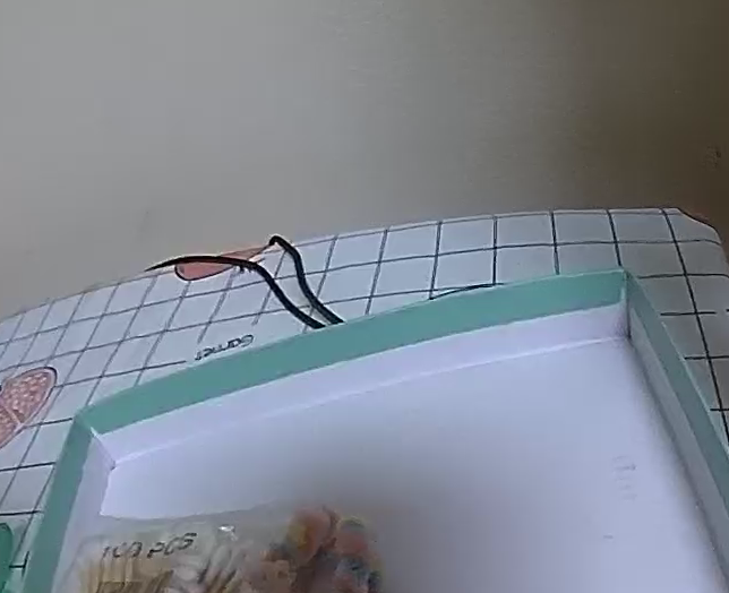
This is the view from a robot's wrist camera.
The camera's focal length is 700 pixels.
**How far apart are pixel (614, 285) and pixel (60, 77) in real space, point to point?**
39.6 cm

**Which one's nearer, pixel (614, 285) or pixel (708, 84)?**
pixel (614, 285)

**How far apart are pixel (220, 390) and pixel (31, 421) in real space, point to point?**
14.5 cm

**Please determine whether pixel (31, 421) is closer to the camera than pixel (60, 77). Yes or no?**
yes

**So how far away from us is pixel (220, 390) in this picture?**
27.1 cm

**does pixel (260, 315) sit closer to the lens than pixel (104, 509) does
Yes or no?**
no

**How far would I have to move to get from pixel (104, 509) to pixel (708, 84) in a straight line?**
38.0 cm

